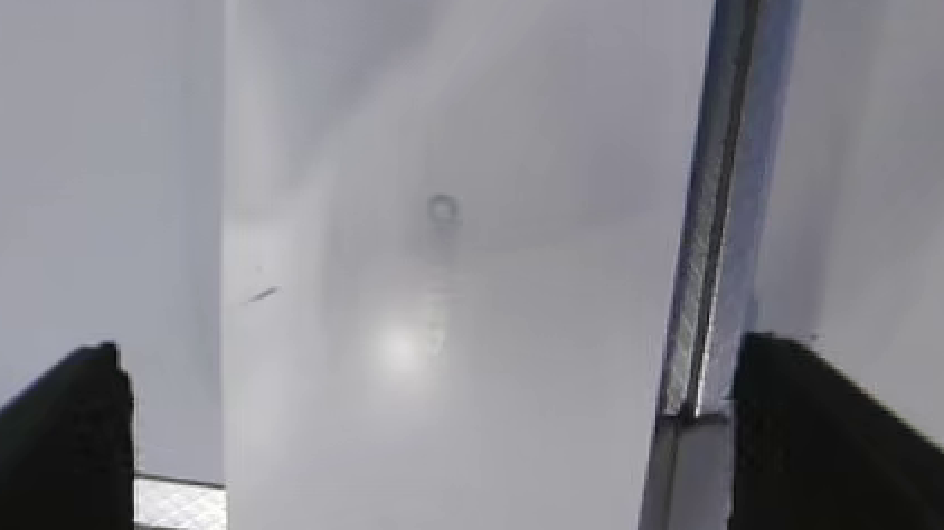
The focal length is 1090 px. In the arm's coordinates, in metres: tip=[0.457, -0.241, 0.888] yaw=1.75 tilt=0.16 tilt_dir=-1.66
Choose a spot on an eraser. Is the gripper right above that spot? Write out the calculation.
Eraser: pixel (466, 177)
Spot straight below the gripper: (453, 298)
Gap right in the image ≈ 0.002 m
Gap up in the image ≈ 0.017 m
Image right, in the arm's axes = (cos(yaw), sin(yaw)) = (cos(1.75), sin(1.75)) = (-0.178, 0.984)
Image up, in the arm's axes = (-sin(yaw), cos(yaw)) = (-0.984, -0.178)
Move = gap right · image right + gap up · image up = 0.002 · (-0.178, 0.984) + 0.017 · (-0.984, -0.178) = (-0.017, -0.001) m
New position = tip + move = (0.457, -0.241) + (-0.017, -0.001) = (0.440, -0.242) m
Length of the move = √((-0.017)² + (-0.001)²) = 0.017 m
Lined up (within 0.02 m)? 0.017 < 0.02, so yes
